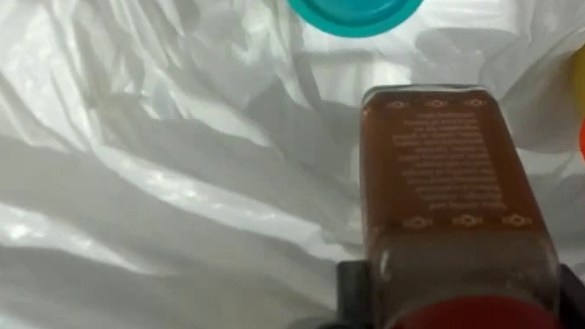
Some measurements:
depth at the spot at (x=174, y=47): 29 centimeters
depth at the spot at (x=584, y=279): 33 centimeters
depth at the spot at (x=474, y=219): 14 centimeters
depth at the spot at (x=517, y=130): 30 centimeters
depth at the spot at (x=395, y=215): 15 centimeters
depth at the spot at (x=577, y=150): 30 centimeters
